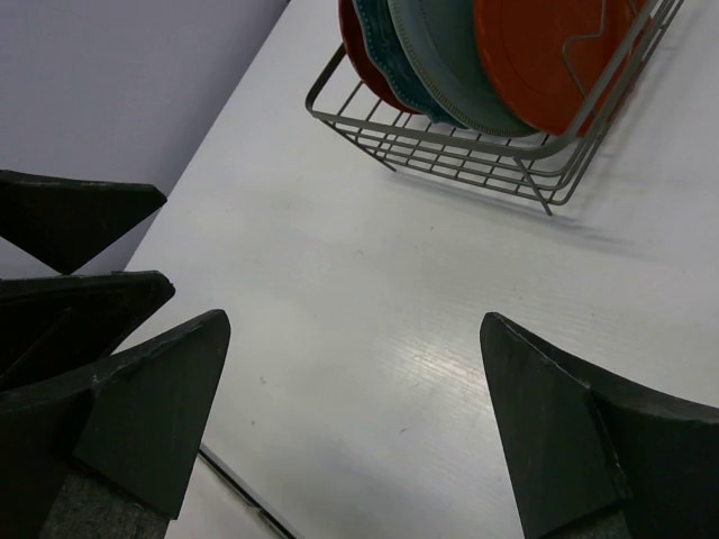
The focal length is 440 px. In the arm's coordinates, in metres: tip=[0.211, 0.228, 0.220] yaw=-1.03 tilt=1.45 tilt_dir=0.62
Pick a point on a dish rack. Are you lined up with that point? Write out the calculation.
Dish rack: pixel (540, 174)
Spot straight below the gripper: (525, 429)
Offset right in the picture ~ 0.056 m
Offset up in the picture ~ 0.155 m
Picture right, in the arm's axes = (cos(yaw), sin(yaw)) = (cos(-1.03), sin(-1.03)) = (0.515, -0.857)
Picture up, in the arm's axes = (-sin(yaw), cos(yaw)) = (0.857, 0.515)
Move = offset right * picture right + offset up * picture up = 0.056 * (0.515, -0.857) + 0.155 * (0.857, 0.515) = (0.162, 0.032) m
New position = tip + move = (0.211, 0.228) + (0.162, 0.032) = (0.373, 0.260) m
Distance to move = sqrt(0.162**2 + 0.032**2) = 0.165 m
Lined up (within 0.02 m)? 0.165 >= 0.02, so no
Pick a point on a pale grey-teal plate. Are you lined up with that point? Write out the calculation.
Pale grey-teal plate: pixel (435, 28)
Spot straight below the gripper: (525, 429)
Offset right in the picture ~ 0.024 m, ignoring height (the point only appears left of the landing spot because of the viewpoint)
Offset up in the picture ~ 0.233 m
Picture right, in the arm's axes = (cos(yaw), sin(yaw)) = (cos(-1.03), sin(-1.03)) = (0.515, -0.857)
Picture up, in the arm's axes = (-sin(yaw), cos(yaw)) = (0.857, 0.515)
Move = offset right * picture right + offset up * picture up = 0.024 * (0.515, -0.857) + 0.233 * (0.857, 0.515) = (0.212, 0.099) m
New position = tip + move = (0.211, 0.228) + (0.212, 0.099) = (0.423, 0.327) m
Distance to move = sqrt(0.212**2 + 0.099**2) = 0.234 m
Lined up (within 0.02 m)? 0.234 >= 0.02, so no
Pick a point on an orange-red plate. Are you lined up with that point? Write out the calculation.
Orange-red plate: pixel (520, 34)
Spot straight below the gripper: (525, 429)
Offset right in the picture ~ 0.072 m
Offset up in the picture ~ 0.233 m
Picture right, in the arm's axes = (cos(yaw), sin(yaw)) = (cos(-1.03), sin(-1.03)) = (0.515, -0.857)
Picture up, in the arm's axes = (-sin(yaw), cos(yaw)) = (0.857, 0.515)
Move = offset right * picture right + offset up * picture up = 0.072 * (0.515, -0.857) + 0.233 * (0.857, 0.515) = (0.237, 0.058) m
New position = tip + move = (0.211, 0.228) + (0.237, 0.058) = (0.448, 0.286) m
Distance to move = sqrt(0.237**2 + 0.058**2) = 0.244 m
Lined up (within 0.02 m)? 0.244 >= 0.02, so no
